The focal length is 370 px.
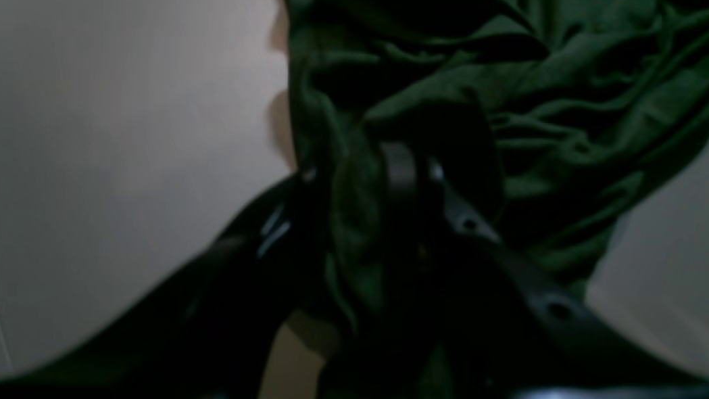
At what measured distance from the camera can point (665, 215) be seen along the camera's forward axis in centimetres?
16.3

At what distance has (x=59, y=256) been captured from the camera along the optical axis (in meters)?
0.18

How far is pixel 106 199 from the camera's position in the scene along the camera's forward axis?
0.19 metres

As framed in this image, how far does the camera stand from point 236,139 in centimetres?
20.1

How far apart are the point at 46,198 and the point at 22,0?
0.494 feet

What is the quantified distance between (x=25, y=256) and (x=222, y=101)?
0.12 m

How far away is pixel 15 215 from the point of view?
192 mm

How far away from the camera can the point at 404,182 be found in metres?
0.09

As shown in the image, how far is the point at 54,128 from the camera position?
0.683 feet

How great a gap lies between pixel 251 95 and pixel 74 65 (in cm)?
11.1

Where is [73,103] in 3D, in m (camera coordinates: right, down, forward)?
(-0.161, -0.055, 0.213)

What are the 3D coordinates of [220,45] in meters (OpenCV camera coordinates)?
(-0.081, -0.093, 0.224)

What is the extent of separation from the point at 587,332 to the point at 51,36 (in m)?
0.31

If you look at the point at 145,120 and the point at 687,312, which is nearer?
the point at 687,312

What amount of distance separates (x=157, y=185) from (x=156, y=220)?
0.02 m

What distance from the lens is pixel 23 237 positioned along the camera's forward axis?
7.38 inches

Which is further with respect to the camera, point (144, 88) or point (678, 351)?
point (144, 88)

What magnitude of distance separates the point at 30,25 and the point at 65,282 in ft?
0.57

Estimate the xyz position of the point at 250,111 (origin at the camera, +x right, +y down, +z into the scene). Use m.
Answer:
(-0.058, -0.049, 0.207)

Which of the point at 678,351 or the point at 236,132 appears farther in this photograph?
the point at 236,132

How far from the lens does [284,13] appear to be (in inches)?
9.10
